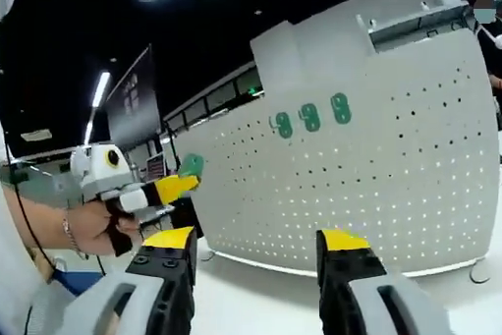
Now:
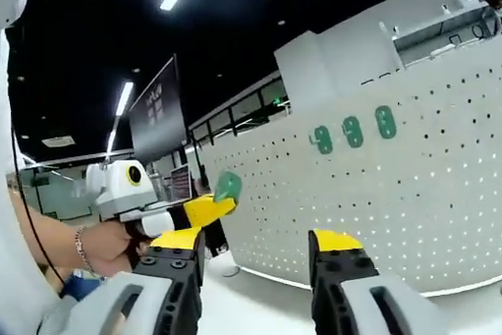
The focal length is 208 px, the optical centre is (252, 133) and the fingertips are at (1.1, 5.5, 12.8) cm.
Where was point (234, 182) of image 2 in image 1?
[197, 162]
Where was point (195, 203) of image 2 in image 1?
[164, 181]
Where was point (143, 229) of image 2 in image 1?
[121, 205]
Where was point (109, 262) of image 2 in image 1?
[92, 240]
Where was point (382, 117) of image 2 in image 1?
[339, 103]
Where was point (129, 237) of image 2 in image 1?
[109, 214]
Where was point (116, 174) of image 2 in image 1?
[97, 157]
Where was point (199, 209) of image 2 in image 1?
[168, 186]
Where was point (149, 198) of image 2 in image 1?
[127, 180]
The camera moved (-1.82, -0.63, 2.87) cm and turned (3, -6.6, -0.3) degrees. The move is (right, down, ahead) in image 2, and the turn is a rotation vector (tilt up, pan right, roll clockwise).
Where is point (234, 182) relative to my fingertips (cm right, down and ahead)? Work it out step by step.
Same point in image 1: (197, 162)
Lens distortion: too large to triangulate
Depth by eye ≈ 20.2 cm
Right of the camera ≈ -1.8 cm
Down from the camera ≈ 4.9 cm
Offset = (right, down, depth) - fingertips = (-1.8, 4.9, 20.2) - (1.1, 5.5, 12.8) = (-2.9, -0.6, 7.4) cm
Between the fingers? no
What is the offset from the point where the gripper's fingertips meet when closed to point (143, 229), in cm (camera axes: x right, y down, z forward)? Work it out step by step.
Same point in image 1: (121, 205)
Lens distortion: too large to triangulate
Depth by eye ≈ 17.6 cm
Right of the camera ≈ -11.2 cm
Down from the camera ≈ 9.9 cm
Offset = (right, down, depth) - fingertips = (-11.2, 9.9, 17.6) - (1.1, 5.5, 12.8) = (-12.3, 4.4, 4.8) cm
Between the fingers? no
